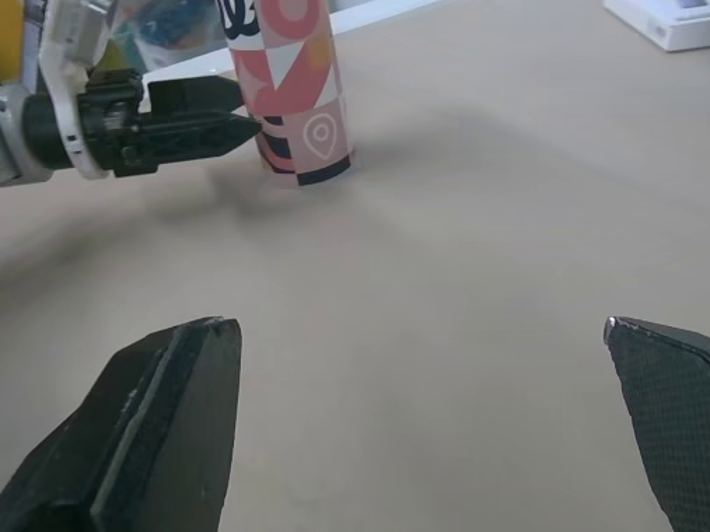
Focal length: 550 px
The depth of the point at (97, 408) is 0.06 m.
Seen from the camera, the point at (450, 192) lies further off than the point at (214, 517) by about 0.24 m.
The point at (125, 160) and the point at (698, 478) differ in depth, and the closer of them is the point at (698, 478).
Measured point to point, the point at (345, 520) and the point at (450, 192) are 0.20 m apart.
In the comparison between the point at (345, 520) and the point at (362, 224), the closer to the camera is the point at (345, 520).
The straight-line distance between the point at (125, 160) and the point at (698, 478) is 0.33 m.
